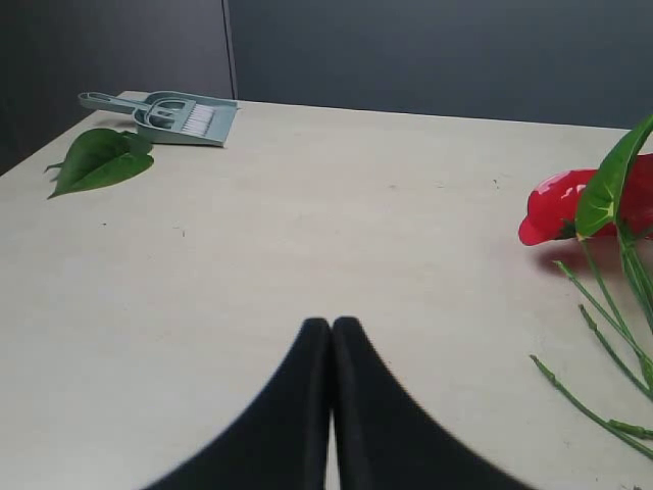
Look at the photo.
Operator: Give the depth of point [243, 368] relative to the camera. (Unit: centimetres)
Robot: 31.7 centimetres.
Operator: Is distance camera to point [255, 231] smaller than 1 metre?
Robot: Yes.
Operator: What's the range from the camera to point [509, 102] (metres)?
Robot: 0.863 metres.
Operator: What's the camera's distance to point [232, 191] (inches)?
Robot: 19.4 inches.
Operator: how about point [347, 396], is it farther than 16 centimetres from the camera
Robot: No.
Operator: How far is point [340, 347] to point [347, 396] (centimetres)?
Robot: 1.6 centimetres.
